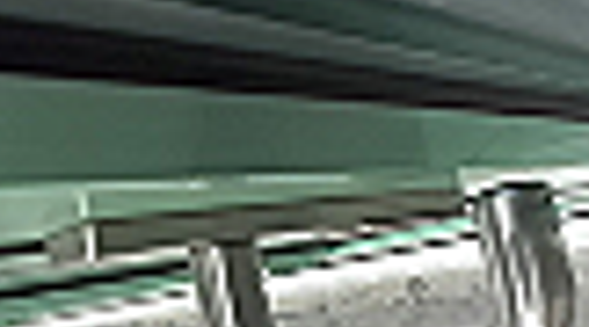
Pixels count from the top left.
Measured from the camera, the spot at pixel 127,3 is 12.7 cm away.
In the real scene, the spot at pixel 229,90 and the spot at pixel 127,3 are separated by 2.8 cm, point to point.
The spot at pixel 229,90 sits 14.5 cm from the camera.
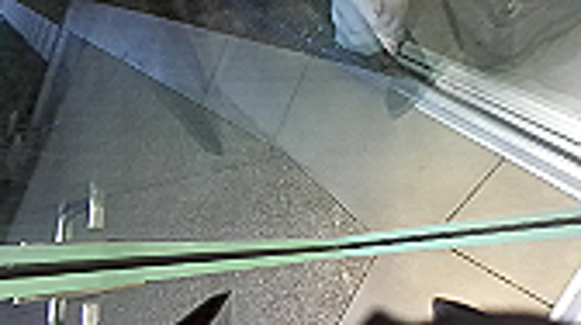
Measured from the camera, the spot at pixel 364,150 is 108.3 cm away.
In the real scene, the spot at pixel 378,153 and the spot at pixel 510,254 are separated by 76.4 cm, point to point.
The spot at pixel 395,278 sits 153.0 cm from the camera.
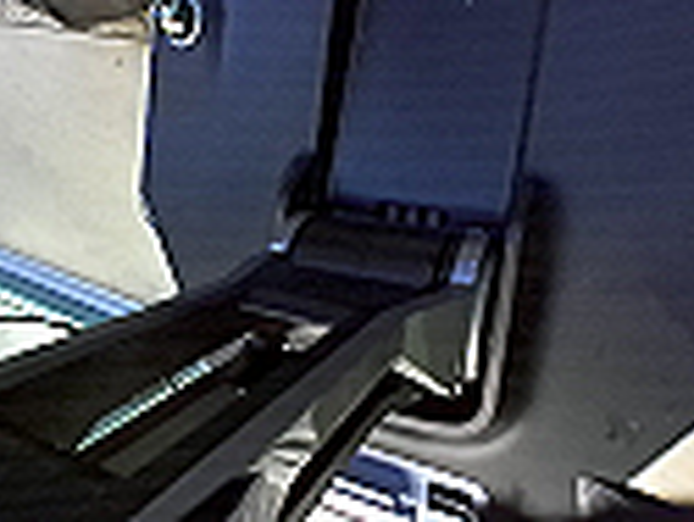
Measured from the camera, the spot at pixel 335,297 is 32.7 cm away.
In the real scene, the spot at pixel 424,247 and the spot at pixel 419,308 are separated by 8.3 cm, point to point.
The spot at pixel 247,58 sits 50.0 cm from the camera.
